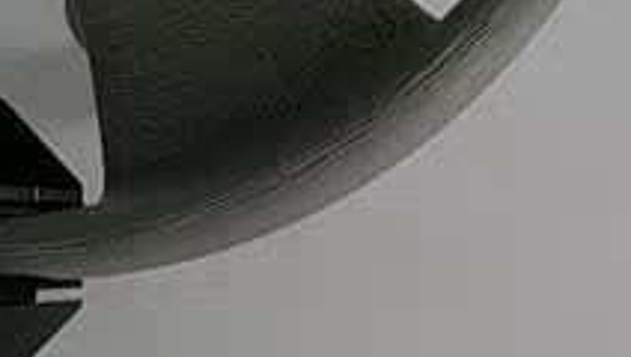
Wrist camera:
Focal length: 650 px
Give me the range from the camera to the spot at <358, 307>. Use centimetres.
About 35.8 centimetres.

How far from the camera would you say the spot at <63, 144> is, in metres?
About 0.369 metres.

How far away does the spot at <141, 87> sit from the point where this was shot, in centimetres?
About 14.2 centimetres.

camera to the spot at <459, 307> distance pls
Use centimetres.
About 36.0 centimetres.

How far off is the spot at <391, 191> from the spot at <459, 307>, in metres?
About 0.077 metres.

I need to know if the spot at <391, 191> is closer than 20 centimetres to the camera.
Nope.

